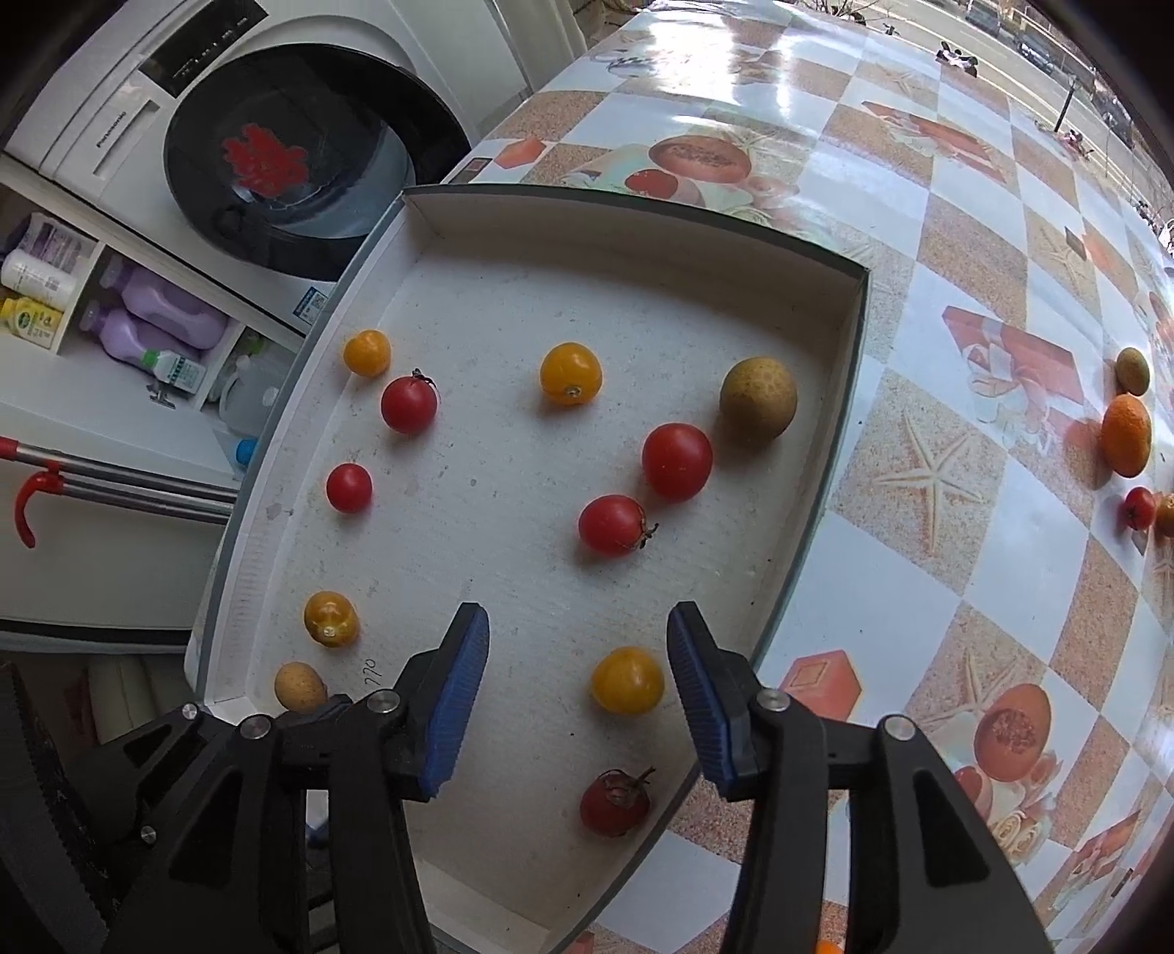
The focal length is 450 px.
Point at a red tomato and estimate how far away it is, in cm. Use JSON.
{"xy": [679, 452], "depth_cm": 13.0}
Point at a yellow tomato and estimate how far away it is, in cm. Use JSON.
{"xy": [572, 376], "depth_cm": 14.6}
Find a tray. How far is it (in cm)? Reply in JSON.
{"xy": [475, 279], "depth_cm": 18.6}
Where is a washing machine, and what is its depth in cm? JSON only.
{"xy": [283, 183], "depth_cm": 38.2}
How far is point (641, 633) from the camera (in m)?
0.143
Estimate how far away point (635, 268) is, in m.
0.165
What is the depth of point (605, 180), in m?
0.182
